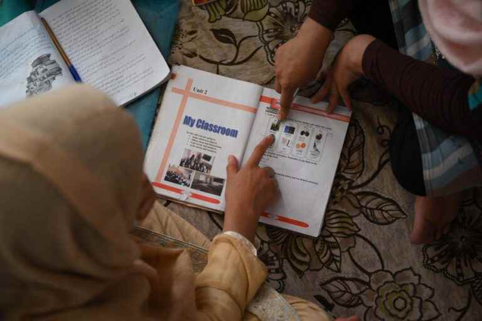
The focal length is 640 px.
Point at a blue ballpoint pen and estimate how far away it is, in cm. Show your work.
Pixel: (62, 52)
Opposite edges: (41, 18), (80, 82)
Apparent span = √((80 - 41)² + (82 - 18)²) = 75 px
Real span ≈ 14.1 cm
Depth = focal length · real span / apparent span = 640 · 14.1 / 75 = 120.3 cm
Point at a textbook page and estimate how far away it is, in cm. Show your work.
Pixel: (300, 158)
Opposite edges: (299, 97), (302, 232)
Apparent span = √((302 - 299)² + (232 - 97)²) = 135 px
Real span ≈ 25.2 cm
Depth = focal length · real span / apparent span = 640 · 25.2 / 135 = 119.5 cm
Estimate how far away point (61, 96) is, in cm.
71.5
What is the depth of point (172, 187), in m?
1.201
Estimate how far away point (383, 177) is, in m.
1.196
